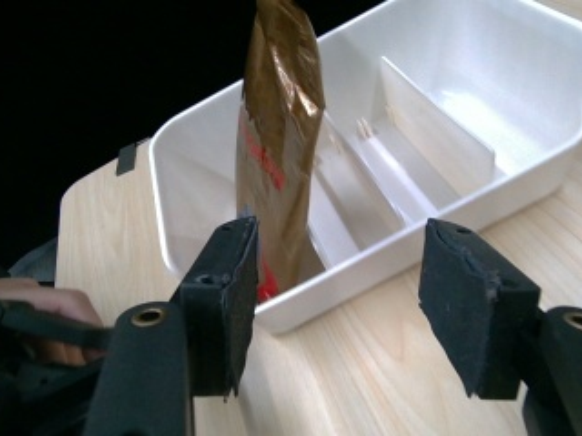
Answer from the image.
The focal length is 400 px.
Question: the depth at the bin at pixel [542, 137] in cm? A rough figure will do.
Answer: Approx. 25 centimetres.

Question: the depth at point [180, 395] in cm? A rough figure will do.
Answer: Approx. 5 centimetres.

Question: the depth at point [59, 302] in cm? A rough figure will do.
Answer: Approx. 19 centimetres.

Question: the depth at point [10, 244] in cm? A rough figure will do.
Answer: Approx. 122 centimetres.

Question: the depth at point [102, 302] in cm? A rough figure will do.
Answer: Approx. 33 centimetres.

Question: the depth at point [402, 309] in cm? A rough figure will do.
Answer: Approx. 23 centimetres.

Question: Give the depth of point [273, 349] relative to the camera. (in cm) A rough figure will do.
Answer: Approx. 25 centimetres.

